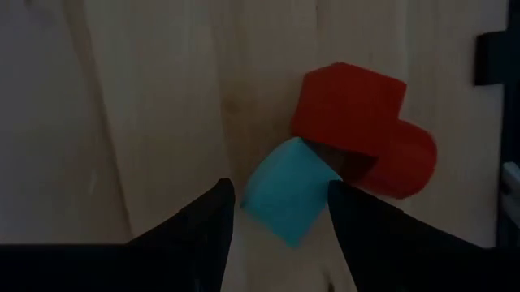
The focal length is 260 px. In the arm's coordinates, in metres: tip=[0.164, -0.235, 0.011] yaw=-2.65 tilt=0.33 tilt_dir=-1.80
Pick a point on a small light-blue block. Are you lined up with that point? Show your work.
Small light-blue block: pixel (286, 189)
Spot straight below the gripper: (286, 194)
Error right in the picture ≈ -0.002 m
Error up in the picture ≈ 0.005 m
Picture right, in the arm's axes = (cos(yaw), sin(yaw)) = (cos(-2.65), sin(-2.65)) = (-0.882, -0.472)
Picture up, in the arm's axes = (-sin(yaw), cos(yaw)) = (0.472, -0.882)
Move = error right × picture right + error up × picture up = -0.002 × (-0.882, -0.472) + 0.005 × (0.472, -0.882) = (0.004, -0.003) m
New position = tip + move = (0.164, -0.235) + (0.004, -0.003) = (0.168, -0.238) m
Distance to move = √(0.004² + (-0.003)²) = 0.005 m
Lined up (within 0.02 m)? 0.005 < 0.02, so yes
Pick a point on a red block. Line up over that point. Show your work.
Red block: pixel (349, 109)
Spot straight below the gripper: (286, 194)
Error right in the picture ≈ 0.020 m
Error up in the picture ≈ 0.035 m
Picture right, in the arm's axes = (cos(yaw), sin(yaw)) = (cos(-2.65), sin(-2.65)) = (-0.882, -0.472)
Picture up, in the arm's axes = (-sin(yaw), cos(yaw)) = (0.472, -0.882)
Move = error right × picture right + error up × picture up = 0.020 × (-0.882, -0.472) + 0.035 × (0.472, -0.882) = (-0.001, -0.040) m
New position = tip + move = (0.164, -0.235) + (-0.001, -0.040) = (0.163, -0.275) m
Distance to move = √((-0.001)² + (-0.040)²) = 0.040 m
Lined up before moving (within 0.02 m)? 0.040 ≥ 0.02, so no
